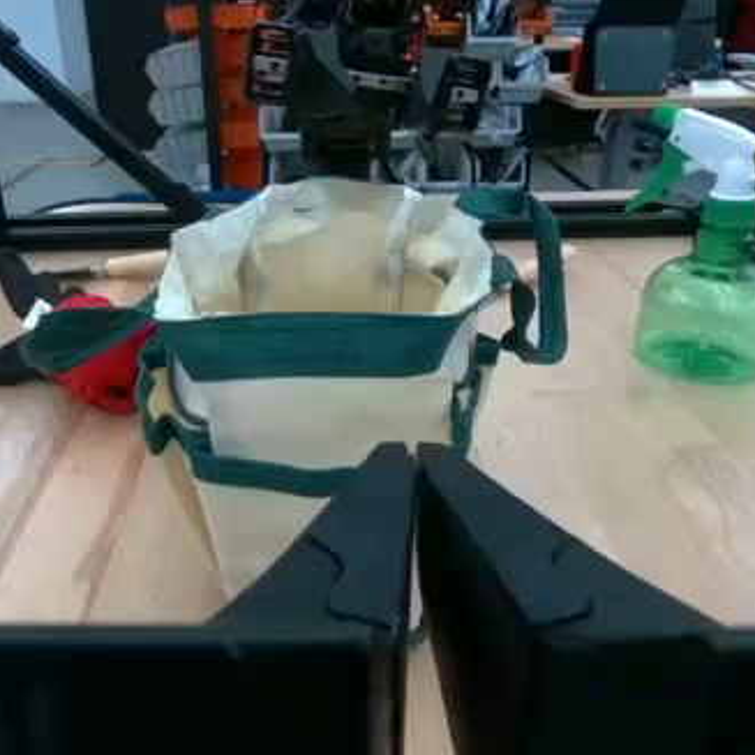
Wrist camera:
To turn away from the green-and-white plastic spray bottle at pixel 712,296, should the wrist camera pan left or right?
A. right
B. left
B
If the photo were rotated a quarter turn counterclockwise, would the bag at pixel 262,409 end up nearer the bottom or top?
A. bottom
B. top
A
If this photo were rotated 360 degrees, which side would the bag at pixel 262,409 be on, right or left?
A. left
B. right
A
